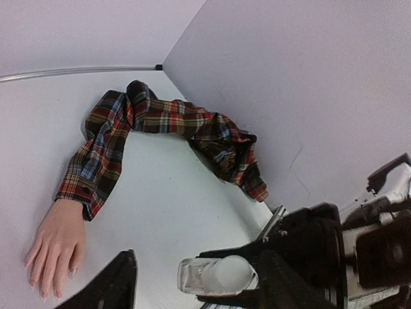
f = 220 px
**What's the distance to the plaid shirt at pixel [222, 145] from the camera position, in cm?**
67 cm

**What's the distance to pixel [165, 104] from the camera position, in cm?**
58 cm

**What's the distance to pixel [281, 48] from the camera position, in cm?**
60 cm

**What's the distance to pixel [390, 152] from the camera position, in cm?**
47 cm

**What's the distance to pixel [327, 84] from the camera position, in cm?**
55 cm

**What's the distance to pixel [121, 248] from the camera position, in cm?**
38 cm

